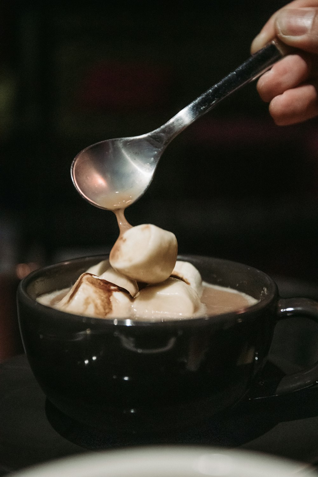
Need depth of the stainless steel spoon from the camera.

The stainless steel spoon sits about 33.8 centimetres away.

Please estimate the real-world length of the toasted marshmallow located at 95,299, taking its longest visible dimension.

2.7 centimetres end to end.

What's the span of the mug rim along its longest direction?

I make the mug rim about 8.4 centimetres.

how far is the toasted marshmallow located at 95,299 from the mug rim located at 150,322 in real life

Roughly 3.5 centimetres in a straight line.

